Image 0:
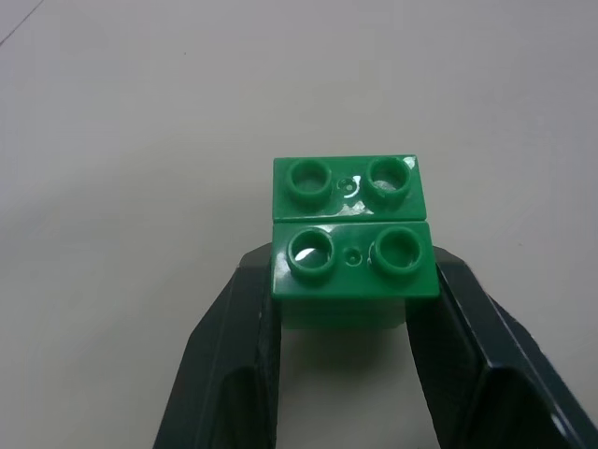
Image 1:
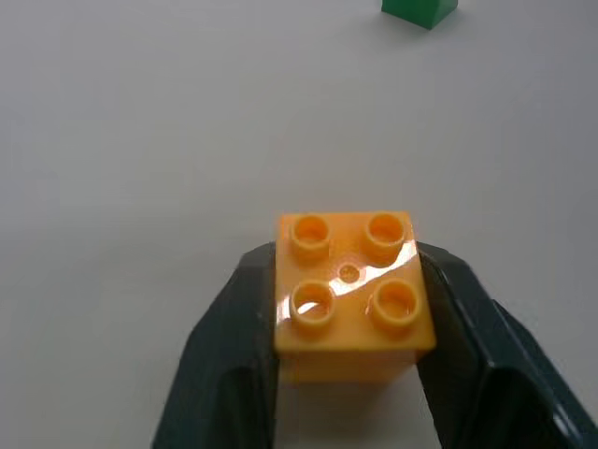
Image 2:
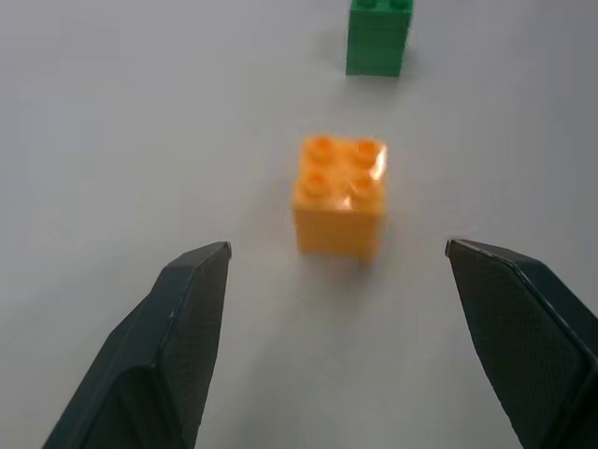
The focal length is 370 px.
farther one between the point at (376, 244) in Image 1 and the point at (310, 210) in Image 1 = the point at (310, 210) in Image 1
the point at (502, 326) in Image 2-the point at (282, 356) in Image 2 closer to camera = the point at (502, 326) in Image 2
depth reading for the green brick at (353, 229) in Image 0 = 78 millimetres
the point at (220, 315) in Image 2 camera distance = 88 millimetres
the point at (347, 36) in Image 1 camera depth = 183 millimetres
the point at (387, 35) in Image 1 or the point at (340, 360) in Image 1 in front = the point at (340, 360) in Image 1
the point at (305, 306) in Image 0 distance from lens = 78 millimetres
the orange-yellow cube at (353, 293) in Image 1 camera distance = 77 millimetres
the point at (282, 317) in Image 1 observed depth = 75 millimetres
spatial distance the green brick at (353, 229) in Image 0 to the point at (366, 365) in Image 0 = 35 millimetres
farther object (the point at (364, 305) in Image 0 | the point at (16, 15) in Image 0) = the point at (16, 15) in Image 0
